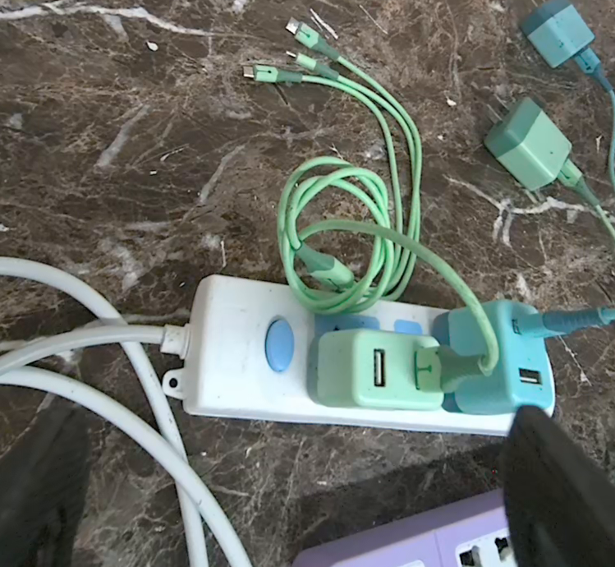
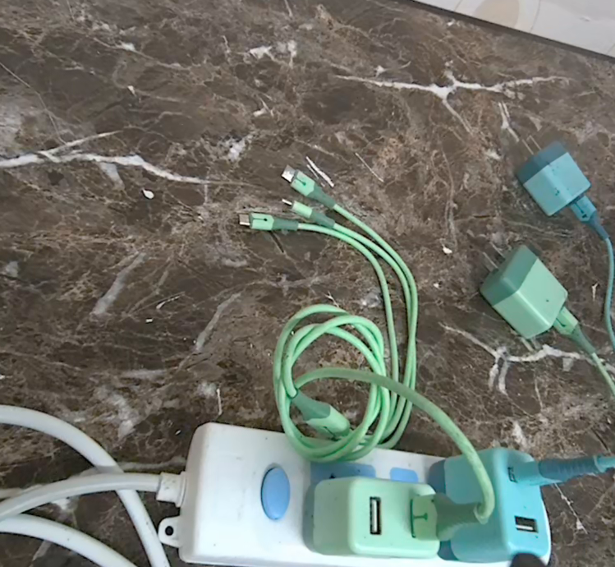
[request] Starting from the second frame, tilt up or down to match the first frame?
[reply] down
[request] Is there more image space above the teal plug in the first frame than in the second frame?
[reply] no
